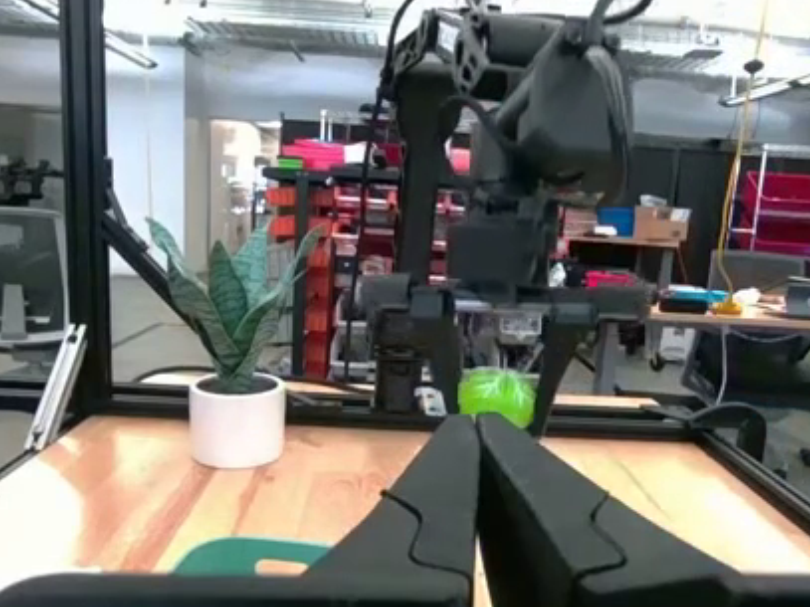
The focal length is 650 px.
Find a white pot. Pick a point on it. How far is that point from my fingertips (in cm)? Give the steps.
Where the fingertips would meet: pixel (471, 438), depth ≈ 10.9 cm
White pot: pixel (235, 418), depth ≈ 62.7 cm
Forward = object depth - fingertip depth = 62.7 - 10.9 = 51.8 cm
Right of the fingertips ≈ -17.9 cm
Down from the fingertips ≈ 6.9 cm
Distance = √(forward² + right² + down²) = √(51.8² + (-17.9)² + 6.9²) = 55.2 cm
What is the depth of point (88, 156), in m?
0.705
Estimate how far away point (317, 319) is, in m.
2.734
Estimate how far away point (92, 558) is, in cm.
46.6
